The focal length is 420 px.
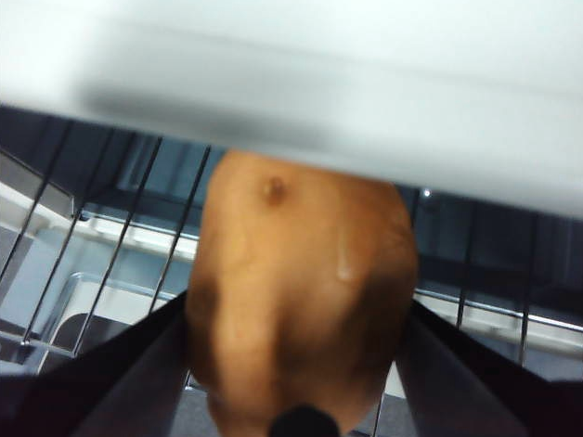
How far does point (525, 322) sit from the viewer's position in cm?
18.6

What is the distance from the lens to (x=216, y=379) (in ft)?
0.308

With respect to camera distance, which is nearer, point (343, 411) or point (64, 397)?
point (64, 397)

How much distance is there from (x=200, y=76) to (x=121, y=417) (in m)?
0.067

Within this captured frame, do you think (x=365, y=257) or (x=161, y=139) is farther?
(x=161, y=139)

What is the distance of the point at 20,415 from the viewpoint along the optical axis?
55 millimetres

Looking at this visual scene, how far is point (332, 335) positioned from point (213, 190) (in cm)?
4.2

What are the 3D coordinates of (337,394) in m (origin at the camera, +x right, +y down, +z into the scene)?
(0.011, 0.041, 0.096)

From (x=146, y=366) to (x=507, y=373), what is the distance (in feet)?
0.246

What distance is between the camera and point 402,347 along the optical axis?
11.8 cm

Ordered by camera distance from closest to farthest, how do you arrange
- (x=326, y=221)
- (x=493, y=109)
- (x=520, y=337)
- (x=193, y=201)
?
(x=493, y=109) < (x=326, y=221) < (x=520, y=337) < (x=193, y=201)

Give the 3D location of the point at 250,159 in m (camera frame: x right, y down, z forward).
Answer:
(-0.009, -0.013, 0.092)

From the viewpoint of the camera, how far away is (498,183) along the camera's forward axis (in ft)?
0.165

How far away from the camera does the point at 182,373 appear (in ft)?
0.371

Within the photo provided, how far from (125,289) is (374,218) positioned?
17.2 centimetres

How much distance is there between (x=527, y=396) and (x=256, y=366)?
51 mm

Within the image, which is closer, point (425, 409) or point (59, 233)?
point (425, 409)

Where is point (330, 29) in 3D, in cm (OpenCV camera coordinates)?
(0.5, -2.3, 5.1)

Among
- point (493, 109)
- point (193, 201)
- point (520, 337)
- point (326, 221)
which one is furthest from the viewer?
point (193, 201)

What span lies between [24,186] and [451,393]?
18.4 cm

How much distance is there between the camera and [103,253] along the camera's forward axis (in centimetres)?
23.4

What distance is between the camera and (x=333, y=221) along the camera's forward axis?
0.088 metres

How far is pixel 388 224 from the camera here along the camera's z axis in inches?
3.73
